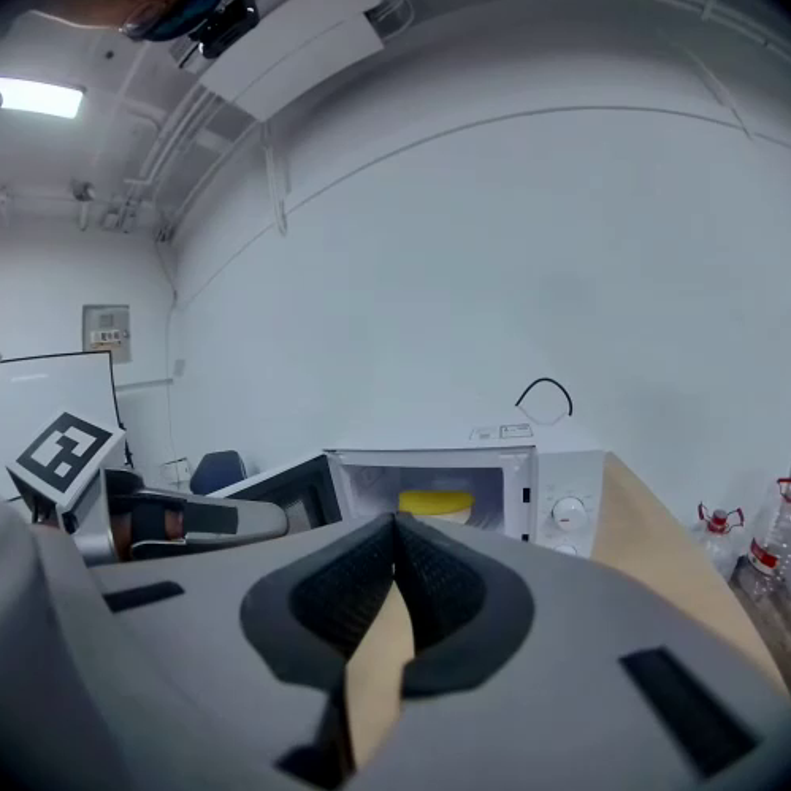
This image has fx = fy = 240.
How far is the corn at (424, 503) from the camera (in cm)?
48.0
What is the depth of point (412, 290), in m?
0.86
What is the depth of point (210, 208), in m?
1.42
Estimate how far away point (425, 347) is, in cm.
86.8
